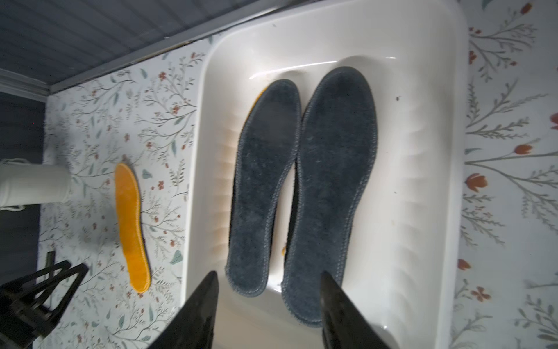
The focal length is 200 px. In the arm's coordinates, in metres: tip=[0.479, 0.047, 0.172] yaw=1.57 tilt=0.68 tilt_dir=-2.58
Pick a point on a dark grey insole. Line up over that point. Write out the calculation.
Dark grey insole: at (336, 158)
Spot straight below the gripper: (317, 234)
Gap right in the image ≈ 0.020 m
Gap up in the image ≈ 0.075 m
Image right, in the arm's axes = (cos(yaw), sin(yaw)) = (cos(1.57), sin(1.57)) = (0.001, 1.000)
Image up, in the arm's axes = (-sin(yaw), cos(yaw)) = (-1.000, 0.001)
Move = gap right · image right + gap up · image up = 0.020 · (0.001, 1.000) + 0.075 · (-1.000, 0.001) = (-0.075, 0.020) m
Target = tip + move = (0.479, 0.047) + (-0.075, 0.020) = (0.404, 0.067) m
Distance to move = √((-0.075)² + 0.020²) = 0.078 m
Lined up to begin with (within 0.02 m)? 0.078 ≥ 0.02, so no
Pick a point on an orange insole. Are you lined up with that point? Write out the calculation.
Orange insole: at (126, 192)
Spot straight below the gripper: (317, 234)
Gap right in the image ≈ -0.382 m
Gap up in the image ≈ 0.039 m
Image right, in the arm's axes = (cos(yaw), sin(yaw)) = (cos(1.57), sin(1.57)) = (0.001, 1.000)
Image up, in the arm's axes = (-sin(yaw), cos(yaw)) = (-1.000, 0.001)
Move = gap right · image right + gap up · image up = -0.382 · (0.001, 1.000) + 0.039 · (-1.000, 0.001) = (-0.039, -0.382) m
Target = tip + move = (0.479, 0.047) + (-0.039, -0.382) = (0.440, -0.335) m
Distance to move = √((-0.039)² + (-0.382)²) = 0.384 m
Lined up (within 0.02 m)? 0.384 ≥ 0.02, so no
